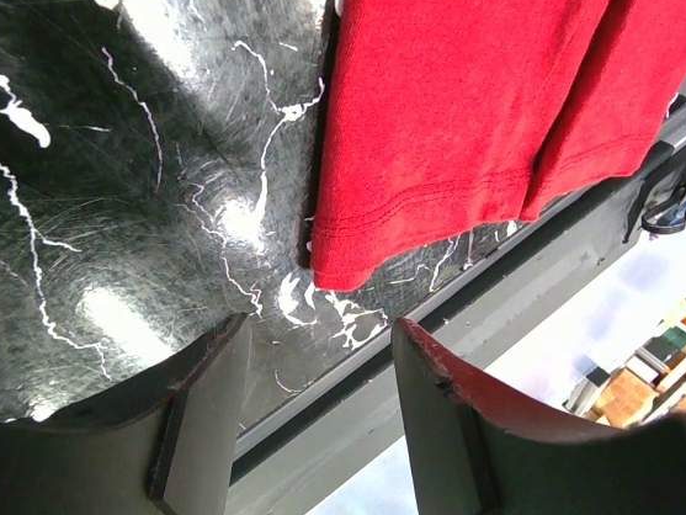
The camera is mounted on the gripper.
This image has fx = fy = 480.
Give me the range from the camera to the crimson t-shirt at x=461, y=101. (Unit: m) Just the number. 0.178
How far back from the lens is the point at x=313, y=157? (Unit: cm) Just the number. 15.9
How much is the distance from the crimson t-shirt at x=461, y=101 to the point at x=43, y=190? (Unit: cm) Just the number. 13.9
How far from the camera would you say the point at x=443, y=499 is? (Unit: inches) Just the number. 3.4
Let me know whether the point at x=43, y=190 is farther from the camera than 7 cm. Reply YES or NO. YES
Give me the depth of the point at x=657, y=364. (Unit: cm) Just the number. 309.4
